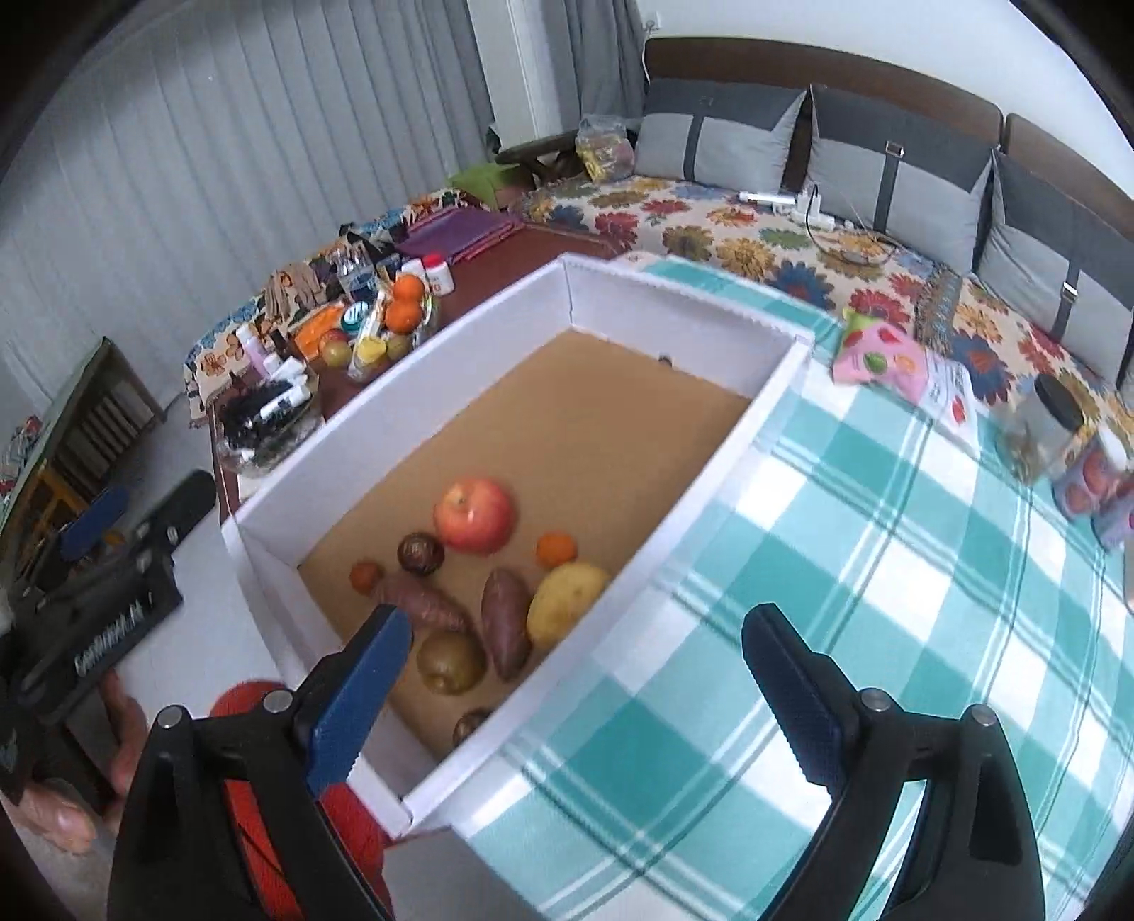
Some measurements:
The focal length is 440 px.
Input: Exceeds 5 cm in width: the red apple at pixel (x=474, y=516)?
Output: yep
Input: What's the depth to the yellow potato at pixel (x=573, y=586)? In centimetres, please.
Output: 27.7 cm
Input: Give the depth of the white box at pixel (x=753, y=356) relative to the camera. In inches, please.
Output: 15.4 in
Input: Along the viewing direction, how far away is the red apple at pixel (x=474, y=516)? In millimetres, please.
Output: 337 mm
